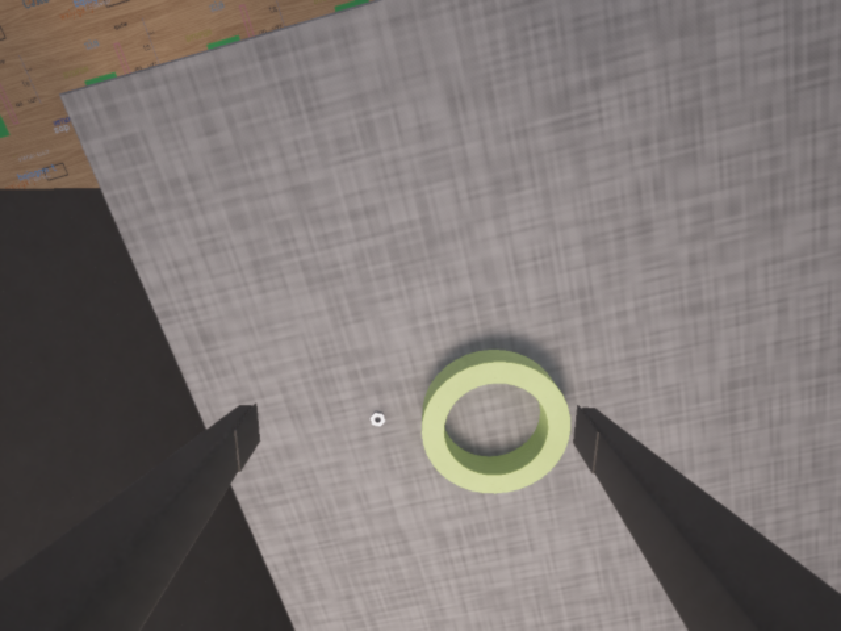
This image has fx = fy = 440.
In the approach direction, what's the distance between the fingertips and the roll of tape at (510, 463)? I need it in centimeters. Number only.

16.5

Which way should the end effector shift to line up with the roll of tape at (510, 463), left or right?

right

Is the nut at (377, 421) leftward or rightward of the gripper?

left

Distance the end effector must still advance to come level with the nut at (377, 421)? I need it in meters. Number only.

0.176

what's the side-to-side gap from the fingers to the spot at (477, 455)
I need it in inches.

1.9 to the right

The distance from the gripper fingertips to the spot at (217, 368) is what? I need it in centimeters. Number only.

23.9

